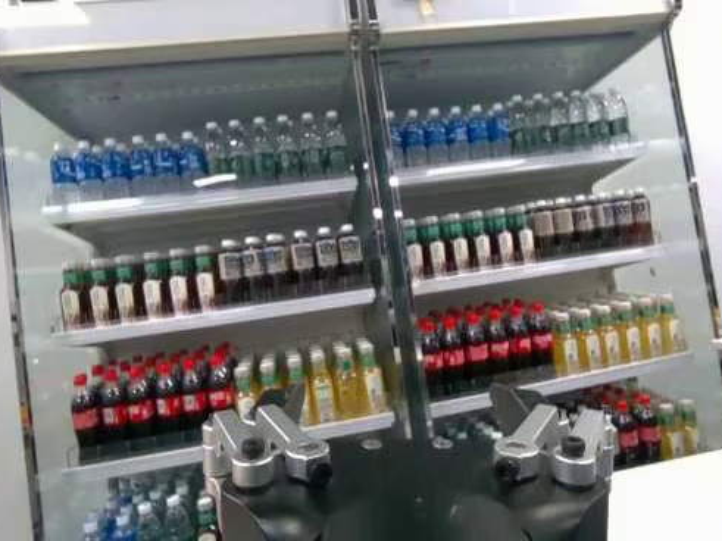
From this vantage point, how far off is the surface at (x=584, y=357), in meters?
1.50
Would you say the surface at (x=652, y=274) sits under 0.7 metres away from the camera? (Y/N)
N.
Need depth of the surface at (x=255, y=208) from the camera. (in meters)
1.53
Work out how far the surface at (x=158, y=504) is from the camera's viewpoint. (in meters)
1.30
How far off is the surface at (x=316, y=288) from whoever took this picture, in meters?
1.45
